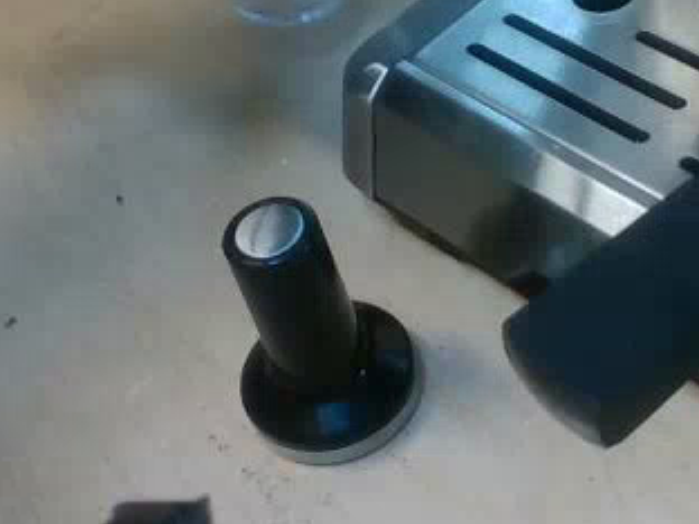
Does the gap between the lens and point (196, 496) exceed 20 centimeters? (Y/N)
Y
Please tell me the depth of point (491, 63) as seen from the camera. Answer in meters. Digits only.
0.388
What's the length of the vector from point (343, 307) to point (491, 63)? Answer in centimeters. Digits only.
8.4
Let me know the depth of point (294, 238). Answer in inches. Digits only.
13.3
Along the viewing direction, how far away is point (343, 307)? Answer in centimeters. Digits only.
36.5
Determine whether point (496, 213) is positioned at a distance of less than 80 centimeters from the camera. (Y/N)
Y
